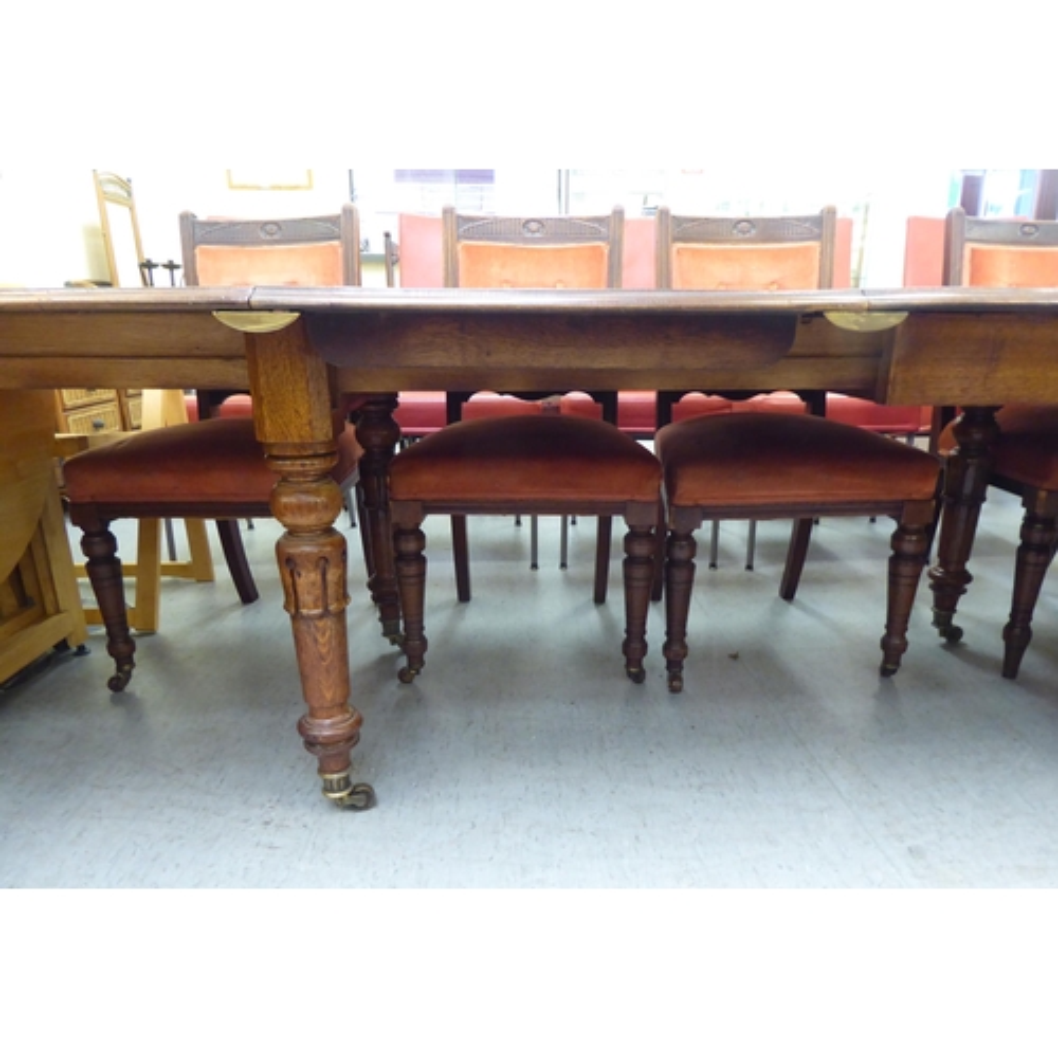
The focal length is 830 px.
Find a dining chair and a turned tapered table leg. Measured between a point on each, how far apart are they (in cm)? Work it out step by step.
Dining chair: pixel (208, 441), depth ≈ 142.5 cm
Turned tapered table leg: pixel (307, 534), depth ≈ 112.2 cm
Offset in the image plane ≈ 29.6 cm
Depth offset = 142.5 - 112.2 = 30.3 cm
Total distance = √(offset in the image plane² + depth offset²) = √(29.6² + 30.3²) = 42.4 cm
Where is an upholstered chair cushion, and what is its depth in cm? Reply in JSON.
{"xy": [187, 466], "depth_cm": 138.2}
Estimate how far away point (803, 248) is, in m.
1.982
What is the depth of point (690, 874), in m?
1.131
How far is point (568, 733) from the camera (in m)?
1.434
